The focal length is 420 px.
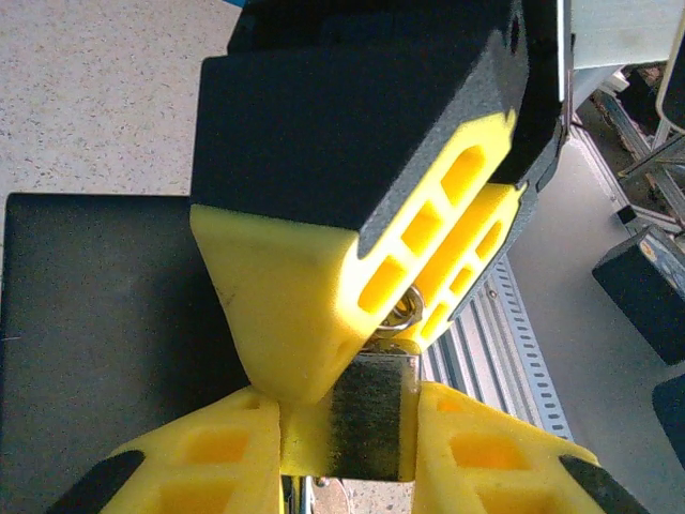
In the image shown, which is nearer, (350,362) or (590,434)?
(350,362)

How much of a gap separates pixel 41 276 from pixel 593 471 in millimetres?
143

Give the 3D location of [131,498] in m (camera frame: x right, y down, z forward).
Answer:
(-0.027, 0.031, 0.053)

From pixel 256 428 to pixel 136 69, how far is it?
17.81 inches

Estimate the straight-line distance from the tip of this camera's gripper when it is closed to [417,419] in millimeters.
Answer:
24

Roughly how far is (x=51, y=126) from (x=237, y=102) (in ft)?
1.163

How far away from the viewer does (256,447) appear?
0.218 ft

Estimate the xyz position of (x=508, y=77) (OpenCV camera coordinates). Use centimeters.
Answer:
(2.7, -2.9, 6.7)

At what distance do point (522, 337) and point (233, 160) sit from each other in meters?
0.473

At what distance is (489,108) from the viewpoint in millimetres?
65

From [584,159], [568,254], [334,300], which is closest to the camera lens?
[334,300]

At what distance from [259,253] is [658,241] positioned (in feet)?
2.364

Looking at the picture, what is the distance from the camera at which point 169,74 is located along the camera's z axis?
1.424ft

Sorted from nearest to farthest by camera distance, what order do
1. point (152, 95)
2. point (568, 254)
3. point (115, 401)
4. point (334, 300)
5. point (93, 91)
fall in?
1. point (334, 300)
2. point (115, 401)
3. point (93, 91)
4. point (152, 95)
5. point (568, 254)

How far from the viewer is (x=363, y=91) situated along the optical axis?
0.208 feet

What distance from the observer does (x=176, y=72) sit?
0.440 meters

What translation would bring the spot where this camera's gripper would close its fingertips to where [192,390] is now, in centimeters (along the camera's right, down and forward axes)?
(-4.6, 0.5, 2.9)

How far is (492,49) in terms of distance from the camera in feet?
0.190

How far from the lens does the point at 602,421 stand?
1.525 feet

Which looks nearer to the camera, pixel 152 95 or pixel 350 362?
pixel 350 362

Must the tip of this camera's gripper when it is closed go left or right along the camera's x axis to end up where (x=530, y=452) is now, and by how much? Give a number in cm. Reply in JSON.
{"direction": "right", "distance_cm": 2.7}

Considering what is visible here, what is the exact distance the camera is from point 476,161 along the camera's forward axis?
0.240 ft

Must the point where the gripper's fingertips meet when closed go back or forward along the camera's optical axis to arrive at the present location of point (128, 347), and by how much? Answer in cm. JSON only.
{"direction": "forward", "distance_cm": 2.9}

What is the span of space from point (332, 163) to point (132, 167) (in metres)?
0.349

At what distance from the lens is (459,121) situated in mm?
61

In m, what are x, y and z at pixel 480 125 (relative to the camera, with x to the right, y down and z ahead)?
(0.022, -0.021, 0.065)

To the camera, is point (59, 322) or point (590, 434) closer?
point (59, 322)
